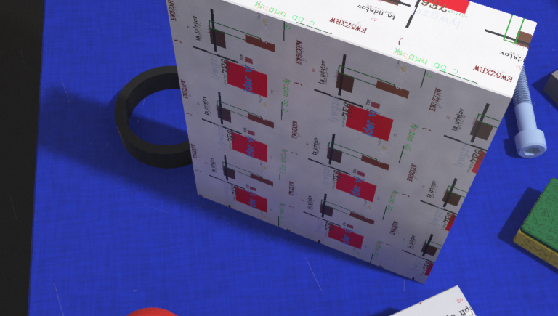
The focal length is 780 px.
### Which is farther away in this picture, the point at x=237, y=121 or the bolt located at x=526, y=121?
The bolt located at x=526, y=121 is the farther one.

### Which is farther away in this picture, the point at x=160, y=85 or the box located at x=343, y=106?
The point at x=160, y=85 is the farther one.

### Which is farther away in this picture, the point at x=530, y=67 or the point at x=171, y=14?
The point at x=530, y=67 is the farther one.

